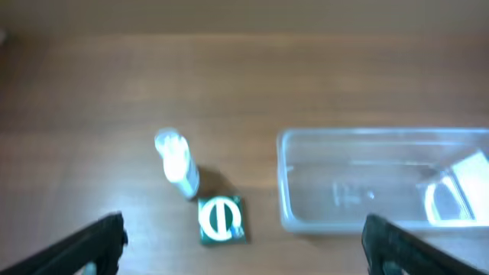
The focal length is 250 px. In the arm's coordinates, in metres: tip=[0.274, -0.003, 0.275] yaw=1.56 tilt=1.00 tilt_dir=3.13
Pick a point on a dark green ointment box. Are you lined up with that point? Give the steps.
Dark green ointment box: pixel (221, 221)
Going straight down, the gripper lands at: (243, 269)
Error right in the picture ≈ -0.031 m
Error up in the picture ≈ 0.059 m
Picture right, in the arm's axes = (cos(yaw), sin(yaw)) = (cos(1.56), sin(1.56)) = (0.011, 1.000)
Picture up, in the arm's axes = (-sin(yaw), cos(yaw)) = (-1.000, 0.011)
Move = error right × picture right + error up × picture up = -0.031 × (0.011, 1.000) + 0.059 × (-1.000, 0.011) = (-0.059, -0.030) m
Goal = tip + move = (0.274, -0.003) + (-0.059, -0.030) = (0.215, -0.033) m
Length of the move = √((-0.059)² + (-0.030)²) = 0.066 m
Lined up (within 0.02 m)? 0.066 ≥ 0.02, so no
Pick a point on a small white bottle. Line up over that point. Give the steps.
Small white bottle: pixel (180, 169)
Going straight down, the gripper lands at: (243, 269)
Error right in the picture ≈ -0.080 m
Error up in the picture ≈ 0.107 m
Picture right, in the arm's axes = (cos(yaw), sin(yaw)) = (cos(1.56), sin(1.56)) = (0.011, 1.000)
Picture up, in the arm's axes = (-sin(yaw), cos(yaw)) = (-1.000, 0.011)
Move = error right × picture right + error up × picture up = -0.080 × (0.011, 1.000) + 0.107 × (-1.000, 0.011) = (-0.108, -0.079) m
Goal = tip + move = (0.274, -0.003) + (-0.108, -0.079) = (0.166, -0.082) m
Length of the move = √((-0.108)² + (-0.079)²) = 0.134 m
Lined up before moving (within 0.02 m)? 0.134 ≥ 0.02, so no
